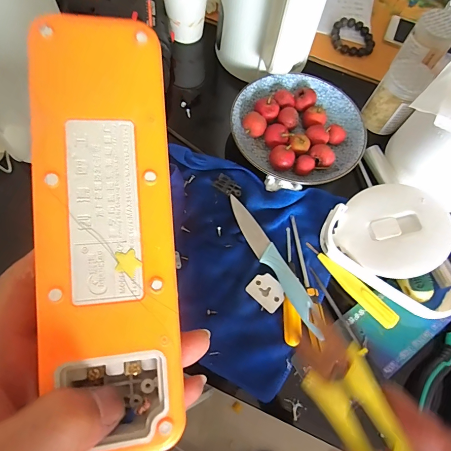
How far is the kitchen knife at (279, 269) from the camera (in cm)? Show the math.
Opposite edges: (230, 203), (323, 337)
Actual size across the line of sight ~ 18.6 cm
Apparent size = sqrt((323 - 230)**2 + (337 - 203)**2) = 163 px
Focal length ~ 320 px
Distance from the camera = focal length * actual size / apparent size = 320 * 18.6 / 163 = 36.5 cm
